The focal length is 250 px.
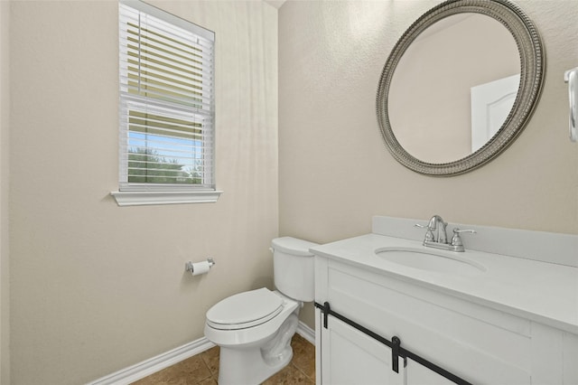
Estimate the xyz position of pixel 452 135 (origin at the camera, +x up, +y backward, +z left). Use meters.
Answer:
(0.25, -1.08, -0.71)

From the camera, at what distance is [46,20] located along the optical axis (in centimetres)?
119

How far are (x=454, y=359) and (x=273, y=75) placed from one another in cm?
203

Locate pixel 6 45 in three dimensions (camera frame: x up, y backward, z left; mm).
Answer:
(639, -1083, 1229)

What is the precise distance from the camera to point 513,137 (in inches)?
36.4

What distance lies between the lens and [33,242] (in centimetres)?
118

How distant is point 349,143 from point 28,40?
1666 millimetres

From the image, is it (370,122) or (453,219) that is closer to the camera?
(453,219)

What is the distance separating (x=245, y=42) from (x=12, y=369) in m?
2.28

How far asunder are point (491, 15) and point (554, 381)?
1.20m

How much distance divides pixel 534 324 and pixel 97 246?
5.74ft

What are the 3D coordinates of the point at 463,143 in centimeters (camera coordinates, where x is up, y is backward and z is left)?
(21, -105, -74)

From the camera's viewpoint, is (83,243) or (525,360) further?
(83,243)

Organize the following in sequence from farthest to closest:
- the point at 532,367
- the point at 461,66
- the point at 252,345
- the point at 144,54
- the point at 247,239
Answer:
the point at 247,239 → the point at 144,54 → the point at 252,345 → the point at 461,66 → the point at 532,367

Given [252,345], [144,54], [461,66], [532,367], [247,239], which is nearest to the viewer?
[532,367]

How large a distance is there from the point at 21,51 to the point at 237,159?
1166mm

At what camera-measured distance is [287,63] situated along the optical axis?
195 cm

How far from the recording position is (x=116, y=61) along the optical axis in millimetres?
1376

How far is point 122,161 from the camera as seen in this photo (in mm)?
1433

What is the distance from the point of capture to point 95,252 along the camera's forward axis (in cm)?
133

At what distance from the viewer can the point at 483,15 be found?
1.00 meters

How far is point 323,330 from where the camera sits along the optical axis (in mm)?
1062
